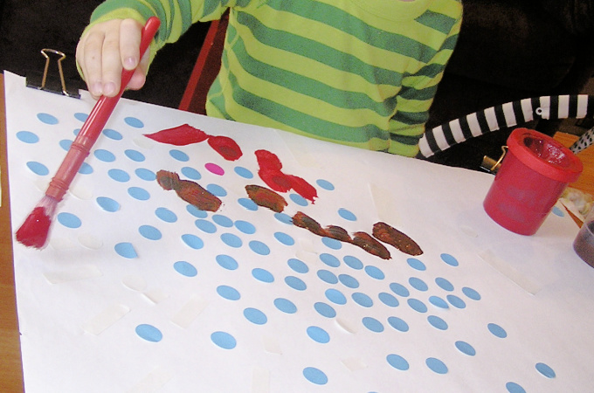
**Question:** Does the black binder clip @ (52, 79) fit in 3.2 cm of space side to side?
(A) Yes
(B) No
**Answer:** (B)

